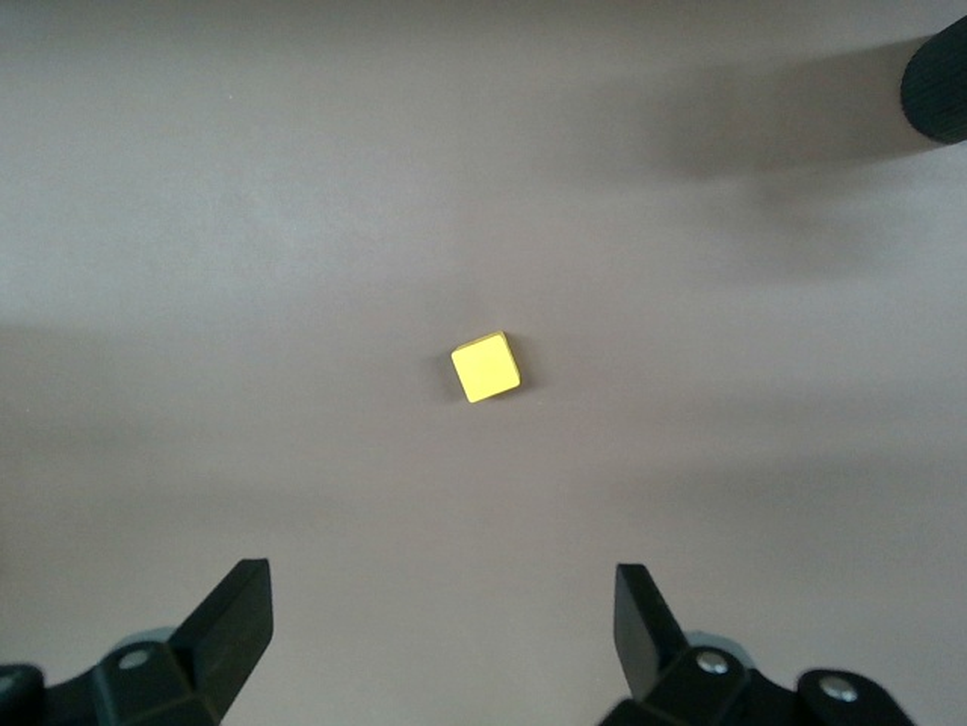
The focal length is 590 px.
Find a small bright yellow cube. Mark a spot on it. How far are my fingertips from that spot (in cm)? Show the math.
Where the fingertips would meet: at (448, 578), depth ≈ 16.4 cm
Small bright yellow cube: at (485, 363), depth ≈ 52.9 cm
Ahead = object depth − fingertip depth = 52.9 − 16.4 = 36.5 cm
Right of the fingertips ≈ 0.9 cm
Down from the fingertips ≈ -6.1 cm
Distance = √(ahead² + right² + down²) = √(36.5² + 0.9² + (-6.1)²) = 37.0 cm
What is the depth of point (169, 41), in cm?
55.6
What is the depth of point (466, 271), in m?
0.57
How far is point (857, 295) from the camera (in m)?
0.54
